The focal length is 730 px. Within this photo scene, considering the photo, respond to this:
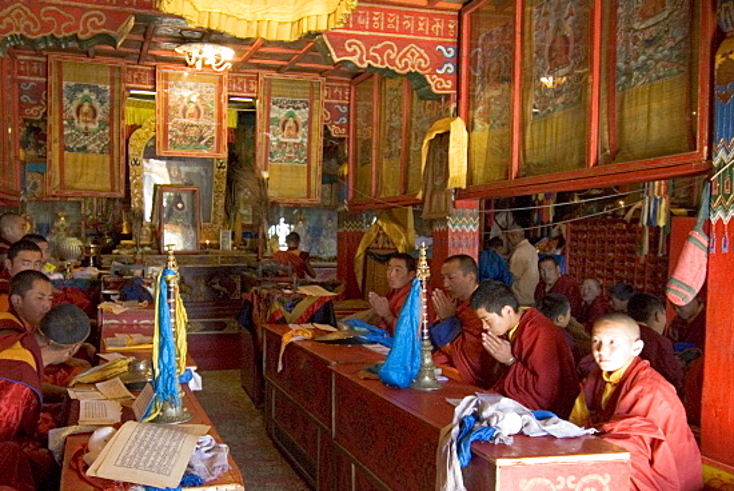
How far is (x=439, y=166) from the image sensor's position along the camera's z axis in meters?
6.83

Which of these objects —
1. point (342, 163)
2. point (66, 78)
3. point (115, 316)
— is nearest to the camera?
point (115, 316)

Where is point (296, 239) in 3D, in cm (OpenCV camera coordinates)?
(-118, -9, 1193)

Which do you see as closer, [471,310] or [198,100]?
[471,310]

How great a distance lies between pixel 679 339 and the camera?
7.61 meters

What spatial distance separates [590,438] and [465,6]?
4.23m

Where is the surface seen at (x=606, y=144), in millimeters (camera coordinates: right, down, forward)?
(1403, -593, 4497)

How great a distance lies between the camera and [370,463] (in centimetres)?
398

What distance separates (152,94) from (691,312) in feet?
25.1

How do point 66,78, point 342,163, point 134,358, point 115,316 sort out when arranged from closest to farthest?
point 134,358
point 115,316
point 66,78
point 342,163

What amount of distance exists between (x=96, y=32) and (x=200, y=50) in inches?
94.5

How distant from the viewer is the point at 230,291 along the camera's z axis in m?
10.2

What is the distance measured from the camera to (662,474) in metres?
3.29

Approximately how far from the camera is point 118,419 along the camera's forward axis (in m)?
3.25

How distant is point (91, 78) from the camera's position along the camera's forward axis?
912 centimetres

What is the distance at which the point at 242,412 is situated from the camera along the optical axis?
720 centimetres

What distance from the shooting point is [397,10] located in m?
6.20

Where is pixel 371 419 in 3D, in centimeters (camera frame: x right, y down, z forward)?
(2, 96, 397)

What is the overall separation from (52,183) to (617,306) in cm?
679

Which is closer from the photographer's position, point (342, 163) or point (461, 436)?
point (461, 436)

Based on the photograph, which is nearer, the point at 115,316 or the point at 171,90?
the point at 115,316

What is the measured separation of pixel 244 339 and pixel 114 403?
16.5 ft

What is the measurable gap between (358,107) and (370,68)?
12.2ft
